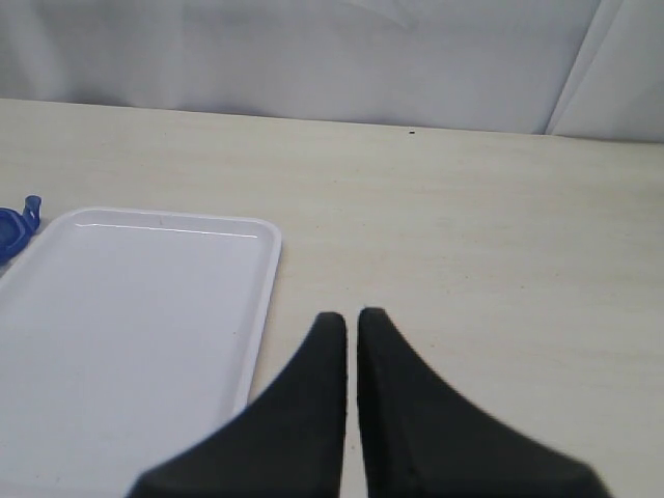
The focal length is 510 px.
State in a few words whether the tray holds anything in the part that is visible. It looks empty
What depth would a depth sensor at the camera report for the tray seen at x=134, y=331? 14.3 inches or so.
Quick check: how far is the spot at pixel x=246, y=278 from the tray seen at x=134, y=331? They're about 3.6 inches apart.
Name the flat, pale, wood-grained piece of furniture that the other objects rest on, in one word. Table
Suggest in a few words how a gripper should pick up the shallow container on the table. Grip it by the raised rim
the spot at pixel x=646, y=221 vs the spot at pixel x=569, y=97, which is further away The spot at pixel x=569, y=97 sits farther back.
